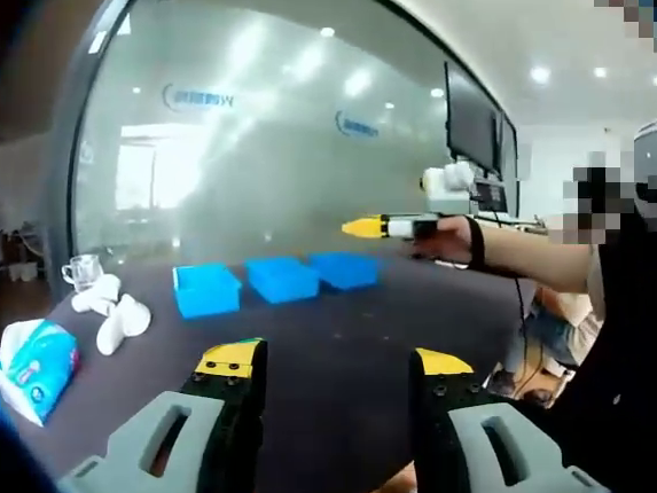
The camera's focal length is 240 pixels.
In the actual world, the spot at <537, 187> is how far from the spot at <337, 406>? around 383.5 centimeters
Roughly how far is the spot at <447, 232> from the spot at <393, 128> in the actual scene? around 93.9 centimeters
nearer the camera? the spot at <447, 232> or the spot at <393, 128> the spot at <447, 232>
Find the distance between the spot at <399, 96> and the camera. around 104.3 centimeters
